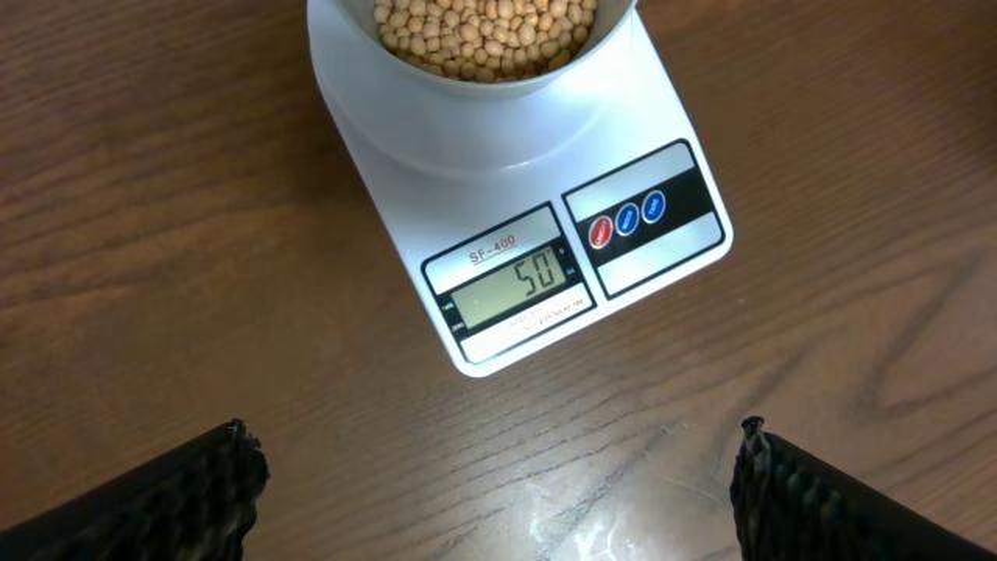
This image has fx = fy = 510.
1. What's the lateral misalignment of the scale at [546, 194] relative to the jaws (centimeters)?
right: 2.0cm
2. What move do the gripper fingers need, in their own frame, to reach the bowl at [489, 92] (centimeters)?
left: 0.4cm / up: 5.2cm / forward: 12.7cm
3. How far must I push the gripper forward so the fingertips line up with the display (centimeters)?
14.4cm
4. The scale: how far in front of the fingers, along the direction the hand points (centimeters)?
15.9cm
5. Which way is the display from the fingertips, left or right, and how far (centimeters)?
right: 1.4cm
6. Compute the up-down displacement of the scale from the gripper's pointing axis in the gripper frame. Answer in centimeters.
up: 0.5cm
